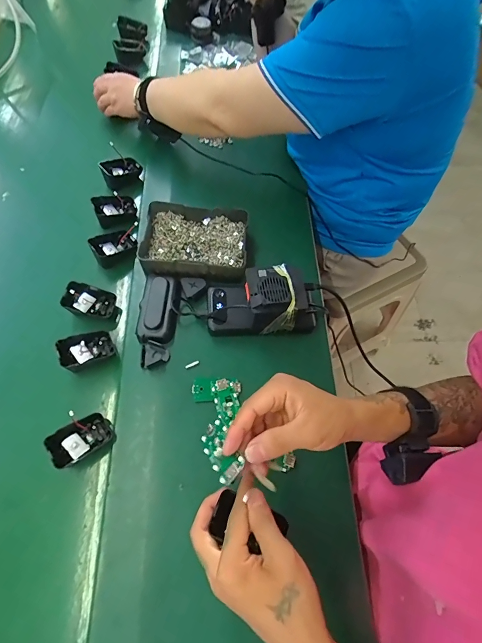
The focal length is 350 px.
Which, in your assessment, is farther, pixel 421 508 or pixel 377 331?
pixel 377 331

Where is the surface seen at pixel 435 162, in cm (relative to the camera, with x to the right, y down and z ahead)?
(32.9, -27.0, 58.9)

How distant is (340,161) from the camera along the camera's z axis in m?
0.58

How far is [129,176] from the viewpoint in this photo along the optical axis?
63.4cm

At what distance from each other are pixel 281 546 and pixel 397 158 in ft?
1.88

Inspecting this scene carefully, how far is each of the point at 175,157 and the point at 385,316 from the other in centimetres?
91.3

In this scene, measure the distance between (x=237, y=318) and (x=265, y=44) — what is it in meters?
0.56

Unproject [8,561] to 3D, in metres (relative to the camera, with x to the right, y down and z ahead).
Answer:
(-0.348, 0.359, 0.521)

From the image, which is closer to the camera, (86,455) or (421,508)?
(421,508)

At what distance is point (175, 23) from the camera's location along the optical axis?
0.84 m

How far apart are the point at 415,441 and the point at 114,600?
14.45 inches

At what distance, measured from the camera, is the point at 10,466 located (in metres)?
0.57

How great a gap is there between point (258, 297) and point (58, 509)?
498 mm

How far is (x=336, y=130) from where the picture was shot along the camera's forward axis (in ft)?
1.74

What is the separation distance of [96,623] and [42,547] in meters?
0.25

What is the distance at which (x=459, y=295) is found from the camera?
144.3cm

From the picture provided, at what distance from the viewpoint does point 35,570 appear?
53.3 centimetres

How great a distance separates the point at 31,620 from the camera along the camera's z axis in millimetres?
498

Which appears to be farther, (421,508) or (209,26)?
(209,26)

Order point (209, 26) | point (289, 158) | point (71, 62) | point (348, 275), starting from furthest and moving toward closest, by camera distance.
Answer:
point (71, 62), point (209, 26), point (348, 275), point (289, 158)

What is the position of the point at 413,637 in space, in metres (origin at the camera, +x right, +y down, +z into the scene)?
(0.155, 0.284, 0.313)

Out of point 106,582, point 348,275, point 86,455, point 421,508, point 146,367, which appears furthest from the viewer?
point 348,275

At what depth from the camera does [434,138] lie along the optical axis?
22.06 inches
